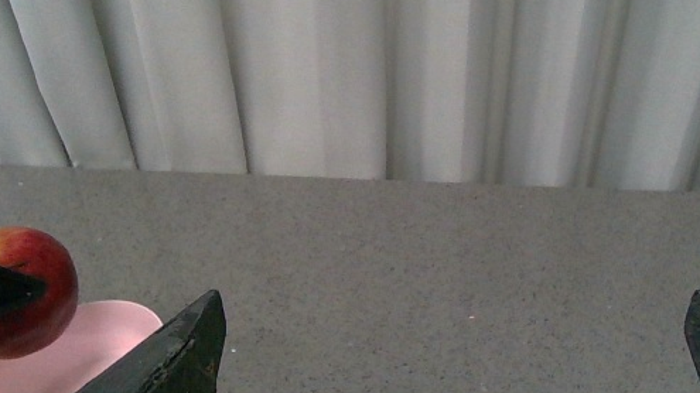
[request] What's the distance from my viewpoint to the apple?
[reply] Maybe 30.3 cm.
[request] Give the two-axis move, ignoring depth, that centers the gripper on the bowl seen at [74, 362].
[reply] The offset is 25.7 cm to the left and 26.7 cm down.
[request] What is the remaining forward travel for the fingers to reach the bowl?
[reply] 22.2 cm ahead.
[request] If I wanted my jaws lined up with the apple, how far would I slide sideways?
[reply] It's 19.4 cm to the left.
